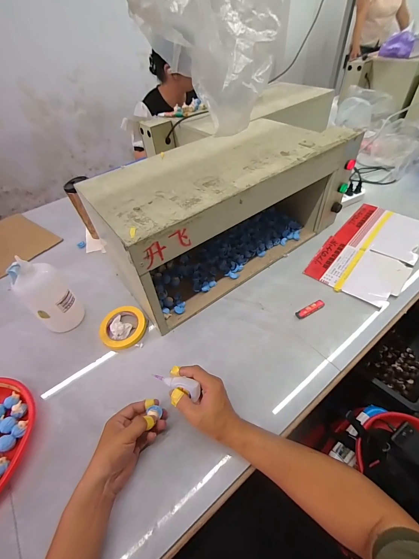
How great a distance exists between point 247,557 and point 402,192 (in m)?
1.116

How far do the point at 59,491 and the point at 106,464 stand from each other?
0.472ft

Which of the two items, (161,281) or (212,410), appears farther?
(161,281)

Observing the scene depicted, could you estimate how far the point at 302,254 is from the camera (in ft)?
2.473

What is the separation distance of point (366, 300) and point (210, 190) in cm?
46.6

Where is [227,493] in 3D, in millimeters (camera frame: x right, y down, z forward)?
(30, 347, 416)

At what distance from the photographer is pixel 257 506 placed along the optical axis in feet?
1.561

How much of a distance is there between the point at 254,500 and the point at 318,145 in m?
0.770

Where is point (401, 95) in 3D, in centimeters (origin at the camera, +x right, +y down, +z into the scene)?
(87.8, -84.2, 117.4)

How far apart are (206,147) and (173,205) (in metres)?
0.269

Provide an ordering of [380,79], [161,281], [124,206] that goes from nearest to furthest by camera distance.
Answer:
[124,206] < [161,281] < [380,79]

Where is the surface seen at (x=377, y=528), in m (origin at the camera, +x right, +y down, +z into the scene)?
(0.214, 0.317, 0.326)

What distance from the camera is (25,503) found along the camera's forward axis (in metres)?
0.418

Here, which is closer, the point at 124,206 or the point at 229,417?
the point at 229,417

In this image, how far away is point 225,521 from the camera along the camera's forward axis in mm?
468

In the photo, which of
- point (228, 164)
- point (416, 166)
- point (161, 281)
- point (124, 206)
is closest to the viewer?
point (124, 206)

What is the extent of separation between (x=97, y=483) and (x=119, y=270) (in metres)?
0.520

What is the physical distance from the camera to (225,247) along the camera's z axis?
0.779 metres

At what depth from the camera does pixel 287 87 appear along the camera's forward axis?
1.001m

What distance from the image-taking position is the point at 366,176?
3.491 feet

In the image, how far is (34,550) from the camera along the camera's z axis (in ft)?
1.295

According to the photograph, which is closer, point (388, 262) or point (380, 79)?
point (388, 262)

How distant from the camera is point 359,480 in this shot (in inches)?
14.36
